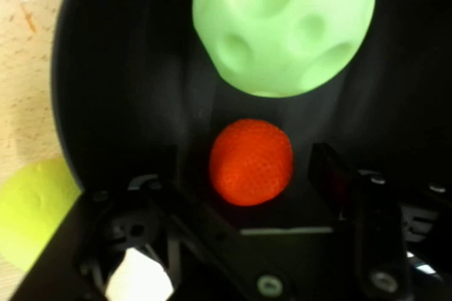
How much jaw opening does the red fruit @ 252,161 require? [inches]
1.6 inches or so.
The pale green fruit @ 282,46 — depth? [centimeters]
Roughly 9.5 centimeters.
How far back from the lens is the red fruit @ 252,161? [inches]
Somewhere near 5.6 inches.
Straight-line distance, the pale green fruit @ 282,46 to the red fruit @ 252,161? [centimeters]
I'd say 5.9 centimeters.
